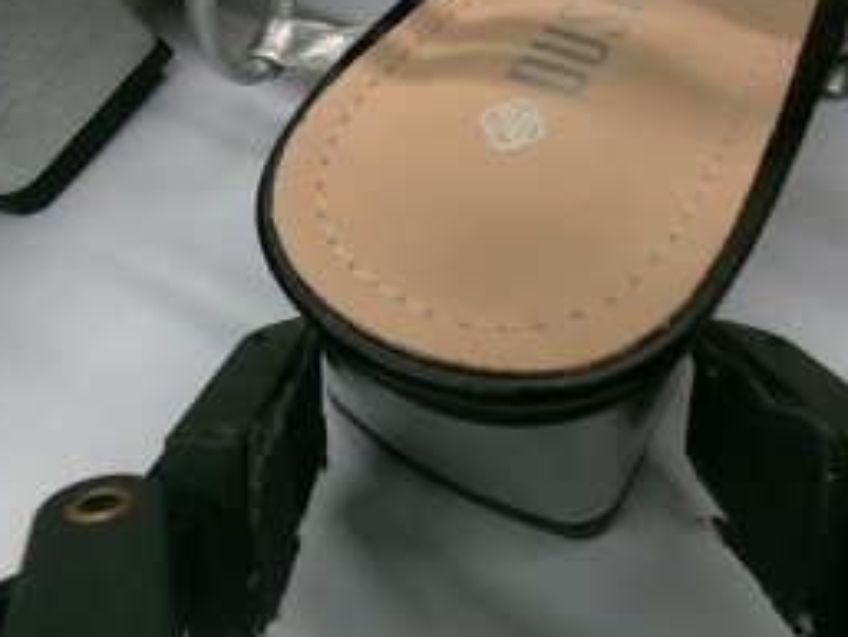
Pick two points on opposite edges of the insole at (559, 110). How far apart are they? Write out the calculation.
Real size: about 5.1 cm
Edge pixels: (380, 36), (746, 188)
Size in the image = sqrt((746 - 380)^2 + (188 - 36)^2) = 396 px
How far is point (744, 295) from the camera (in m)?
0.126
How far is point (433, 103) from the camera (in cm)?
8.9
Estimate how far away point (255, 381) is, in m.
0.072
